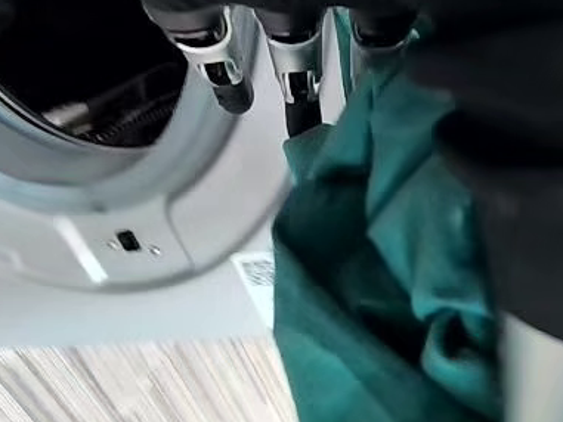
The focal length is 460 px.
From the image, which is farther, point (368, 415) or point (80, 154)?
point (80, 154)

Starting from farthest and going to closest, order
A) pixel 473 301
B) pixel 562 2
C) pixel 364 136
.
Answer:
pixel 364 136
pixel 473 301
pixel 562 2

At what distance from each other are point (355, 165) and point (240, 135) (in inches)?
5.56

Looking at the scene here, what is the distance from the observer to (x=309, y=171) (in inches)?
5.20

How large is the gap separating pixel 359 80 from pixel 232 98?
0.193 ft

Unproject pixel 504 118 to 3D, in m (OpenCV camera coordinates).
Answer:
(0.031, -0.013, 0.061)

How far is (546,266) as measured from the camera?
6.4cm

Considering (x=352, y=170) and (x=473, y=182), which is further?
(x=352, y=170)

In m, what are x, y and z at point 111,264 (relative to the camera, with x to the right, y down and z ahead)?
(-0.116, 0.037, 0.342)

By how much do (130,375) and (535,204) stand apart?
2.534ft

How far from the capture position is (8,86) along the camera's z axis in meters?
0.332

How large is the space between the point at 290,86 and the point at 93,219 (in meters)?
0.217

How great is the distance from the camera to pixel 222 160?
10.39 inches

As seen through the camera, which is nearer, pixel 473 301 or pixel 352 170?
pixel 473 301

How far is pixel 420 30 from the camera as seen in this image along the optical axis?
0.349ft

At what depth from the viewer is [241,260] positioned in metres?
0.301

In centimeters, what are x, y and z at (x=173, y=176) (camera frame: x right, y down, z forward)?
(-6.2, -2.1, 28.2)

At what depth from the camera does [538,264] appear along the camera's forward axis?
2.57 inches

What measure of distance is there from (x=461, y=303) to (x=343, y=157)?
0.162 ft

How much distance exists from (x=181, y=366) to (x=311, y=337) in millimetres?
758

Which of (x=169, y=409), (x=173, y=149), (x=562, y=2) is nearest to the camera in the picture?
(x=562, y=2)

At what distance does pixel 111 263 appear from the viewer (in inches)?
13.46

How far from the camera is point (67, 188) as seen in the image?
32.0 centimetres
